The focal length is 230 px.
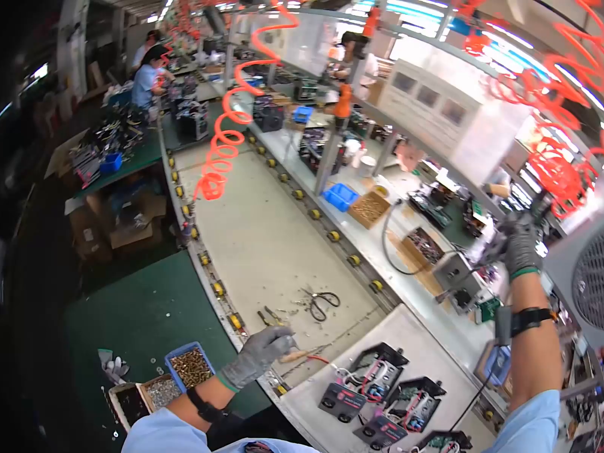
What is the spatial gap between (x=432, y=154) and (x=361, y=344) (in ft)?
2.161

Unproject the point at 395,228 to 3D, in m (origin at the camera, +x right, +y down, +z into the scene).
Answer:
(0.467, 0.008, 1.101)

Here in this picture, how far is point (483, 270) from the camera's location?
1063 millimetres

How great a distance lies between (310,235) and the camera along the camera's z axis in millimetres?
1056

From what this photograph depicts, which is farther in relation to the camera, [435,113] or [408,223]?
[408,223]

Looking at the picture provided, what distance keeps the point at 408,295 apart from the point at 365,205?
19.61 inches

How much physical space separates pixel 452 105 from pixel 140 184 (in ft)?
7.404

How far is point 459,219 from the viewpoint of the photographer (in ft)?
3.997

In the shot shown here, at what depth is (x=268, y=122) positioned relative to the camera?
136.9 cm

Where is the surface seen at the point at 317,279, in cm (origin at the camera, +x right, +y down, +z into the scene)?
(6.1, 21.5, 93.2)

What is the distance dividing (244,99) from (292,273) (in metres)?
1.457

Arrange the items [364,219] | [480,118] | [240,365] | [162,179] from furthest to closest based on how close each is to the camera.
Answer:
[162,179]
[364,219]
[480,118]
[240,365]

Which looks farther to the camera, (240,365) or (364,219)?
(364,219)

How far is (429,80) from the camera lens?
0.454 metres

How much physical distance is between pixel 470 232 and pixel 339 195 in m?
0.881

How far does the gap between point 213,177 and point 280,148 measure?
78.4 cm

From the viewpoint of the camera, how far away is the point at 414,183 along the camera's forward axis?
1.465 m

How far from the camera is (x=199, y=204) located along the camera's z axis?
1.097 meters

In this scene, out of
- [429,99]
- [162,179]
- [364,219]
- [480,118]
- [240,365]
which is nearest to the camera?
[240,365]

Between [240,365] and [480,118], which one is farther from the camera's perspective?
[480,118]

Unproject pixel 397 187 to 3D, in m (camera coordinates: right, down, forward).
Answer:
(0.584, -0.244, 1.324)

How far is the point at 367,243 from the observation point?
1001 millimetres

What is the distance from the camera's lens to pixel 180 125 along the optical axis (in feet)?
4.509
